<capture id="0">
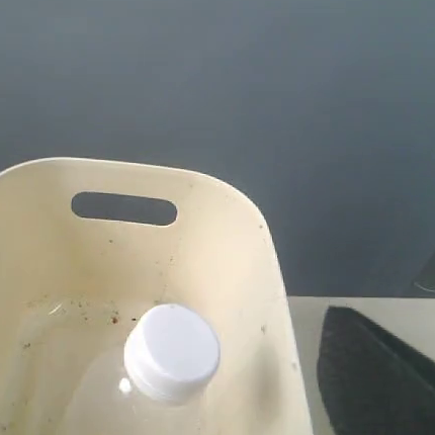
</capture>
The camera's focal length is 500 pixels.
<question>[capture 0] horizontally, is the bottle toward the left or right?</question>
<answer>left</answer>
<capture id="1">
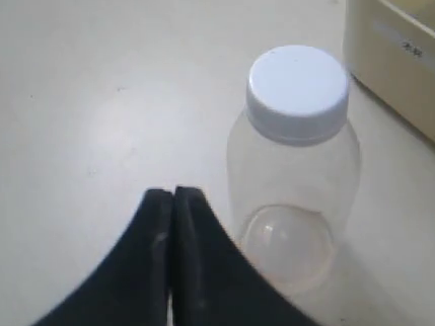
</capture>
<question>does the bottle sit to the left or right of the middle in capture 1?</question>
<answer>right</answer>
